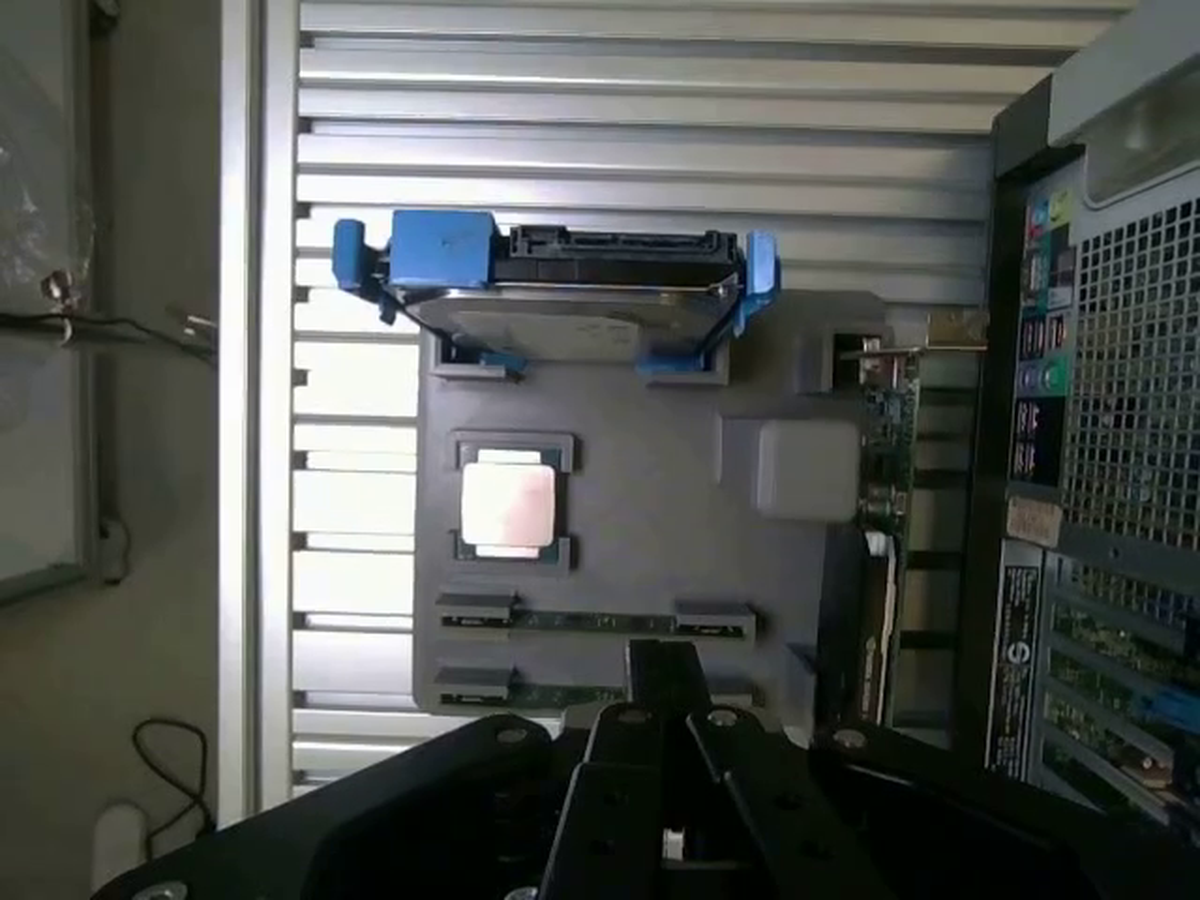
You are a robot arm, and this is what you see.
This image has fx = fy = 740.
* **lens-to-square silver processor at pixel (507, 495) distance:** 33.4 cm
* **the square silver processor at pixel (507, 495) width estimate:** 4.2 cm
